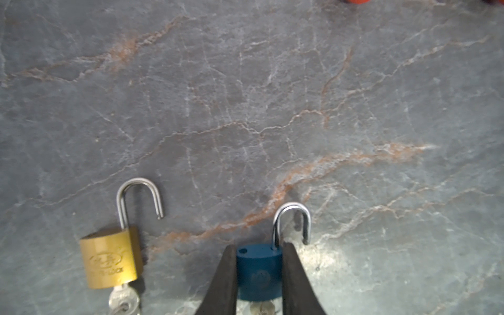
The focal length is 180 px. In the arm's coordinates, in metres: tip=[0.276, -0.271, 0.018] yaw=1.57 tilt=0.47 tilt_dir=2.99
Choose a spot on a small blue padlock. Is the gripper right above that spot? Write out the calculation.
Small blue padlock: at (258, 257)
Spot straight below the gripper: (253, 257)
Error right in the image ≈ 0.002 m
Error up in the image ≈ 0.003 m
Image right, in the arm's axes = (cos(yaw), sin(yaw)) = (cos(1.57), sin(1.57)) = (0.001, 1.000)
Image up, in the arm's axes = (-sin(yaw), cos(yaw)) = (-1.000, 0.001)
Move = error right × image right + error up × image up = 0.002 × (0.001, 1.000) + 0.003 × (-1.000, 0.001) = (-0.003, 0.002) m
Target = tip + move = (0.276, -0.271) + (-0.003, 0.002) = (0.273, -0.269) m
Length of the move = √((-0.003)² + 0.002²) = 0.004 m
Lined up (within 0.02 m)? 0.004 < 0.02, so yes
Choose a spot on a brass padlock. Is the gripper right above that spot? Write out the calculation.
Brass padlock: at (109, 247)
Spot straight below the gripper: (253, 257)
Error right in the image ≈ -0.072 m
Error up in the image ≈ 0.008 m
Image right, in the arm's axes = (cos(yaw), sin(yaw)) = (cos(1.57), sin(1.57)) = (0.001, 1.000)
Image up, in the arm's axes = (-sin(yaw), cos(yaw)) = (-1.000, 0.001)
Move = error right × image right + error up × image up = -0.072 × (0.001, 1.000) + 0.008 × (-1.000, 0.001) = (-0.008, -0.072) m
Target = tip + move = (0.276, -0.271) + (-0.008, -0.072) = (0.268, -0.343) m
Length of the move = √((-0.008)² + (-0.072)²) = 0.072 m
Lined up (within 0.02 m)? 0.072 ≥ 0.02, so no
